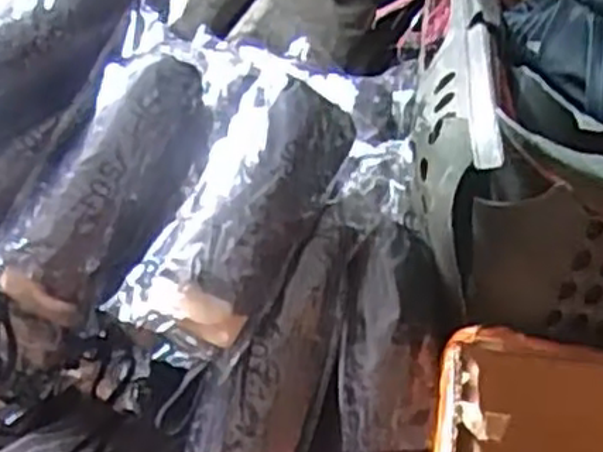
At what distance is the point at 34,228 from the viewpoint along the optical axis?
48.4 centimetres

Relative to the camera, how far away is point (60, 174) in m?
0.490

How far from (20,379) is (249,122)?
22.7 cm

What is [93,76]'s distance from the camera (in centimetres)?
51.3

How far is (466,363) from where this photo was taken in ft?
1.678

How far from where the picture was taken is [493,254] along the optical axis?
0.525 meters

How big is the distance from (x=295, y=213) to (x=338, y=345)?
0.081 metres

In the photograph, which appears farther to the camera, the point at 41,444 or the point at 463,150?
the point at 41,444

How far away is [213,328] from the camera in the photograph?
46.0cm

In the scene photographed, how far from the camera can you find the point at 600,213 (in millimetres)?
463

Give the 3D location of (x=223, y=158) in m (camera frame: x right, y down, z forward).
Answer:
(-0.045, -0.038, 0.501)

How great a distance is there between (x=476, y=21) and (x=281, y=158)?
0.131 metres

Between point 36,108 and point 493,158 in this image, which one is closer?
point 493,158

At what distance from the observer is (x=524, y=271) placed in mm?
522

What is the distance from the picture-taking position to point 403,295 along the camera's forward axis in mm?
529

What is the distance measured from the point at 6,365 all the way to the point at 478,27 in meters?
0.362

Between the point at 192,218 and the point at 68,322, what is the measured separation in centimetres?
9.6

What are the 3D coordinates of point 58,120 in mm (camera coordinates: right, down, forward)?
(-143, -62, 511)

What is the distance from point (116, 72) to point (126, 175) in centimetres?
6.3

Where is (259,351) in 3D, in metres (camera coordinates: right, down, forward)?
(-0.024, 0.071, 0.493)
